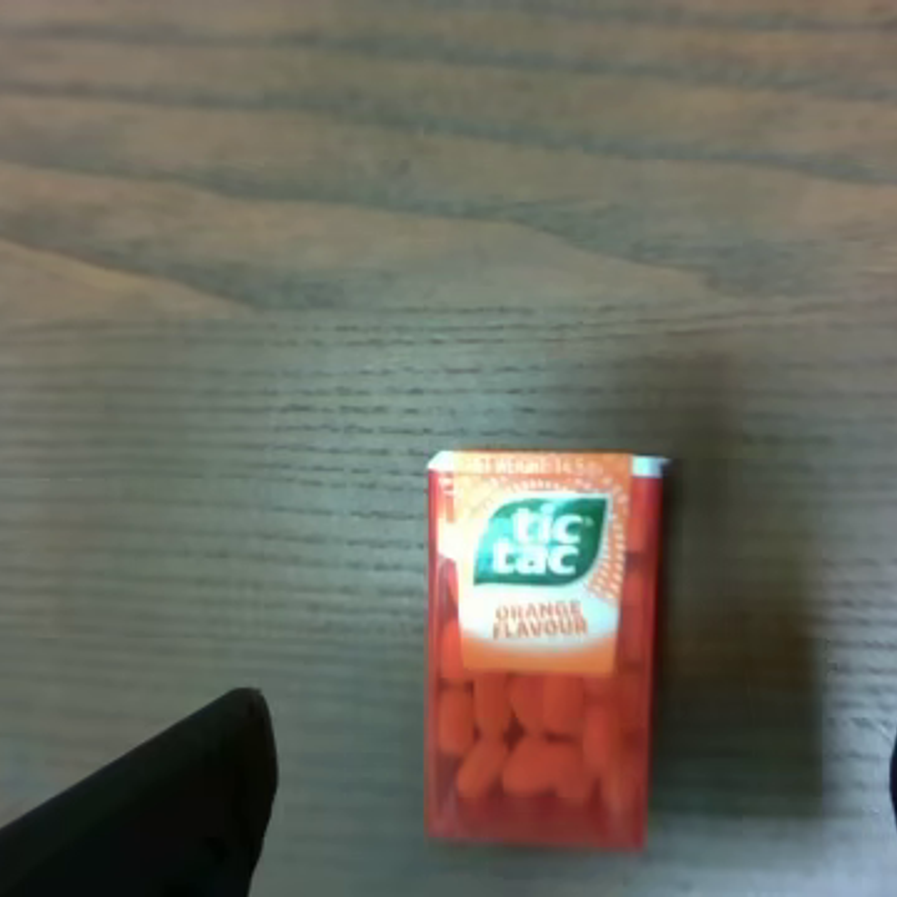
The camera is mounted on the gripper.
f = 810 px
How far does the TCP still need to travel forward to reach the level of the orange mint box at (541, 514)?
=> about 40 millimetres
